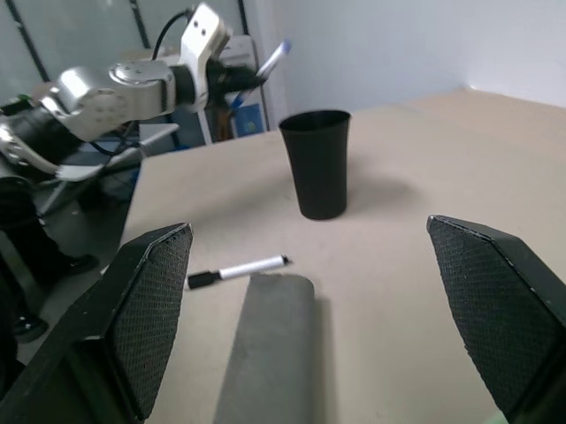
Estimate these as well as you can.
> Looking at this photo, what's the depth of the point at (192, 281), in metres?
0.348 metres
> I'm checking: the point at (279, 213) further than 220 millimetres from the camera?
Yep
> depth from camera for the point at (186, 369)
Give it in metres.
0.272 metres
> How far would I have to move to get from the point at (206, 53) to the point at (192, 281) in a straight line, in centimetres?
24.4 centimetres
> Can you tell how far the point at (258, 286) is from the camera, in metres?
0.292 metres
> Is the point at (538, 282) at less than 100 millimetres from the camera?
Yep
